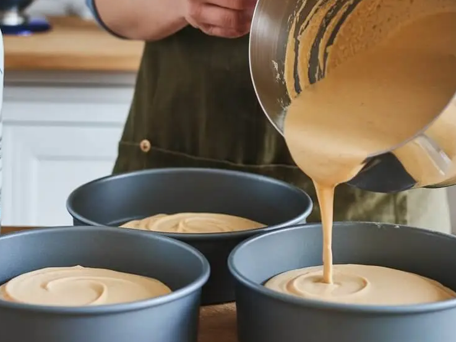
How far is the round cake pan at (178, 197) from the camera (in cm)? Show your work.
Endpoints: (65, 205), (312, 205)
Physical size ≈ 30.0 cm
Size in pixels = 312 − 65 = 247 px
Focal length ≈ 930 px
Distance from the camera = focal length × physical size ÷ size in pixels = 930 × 30.0 ÷ 247 = 113.0 cm
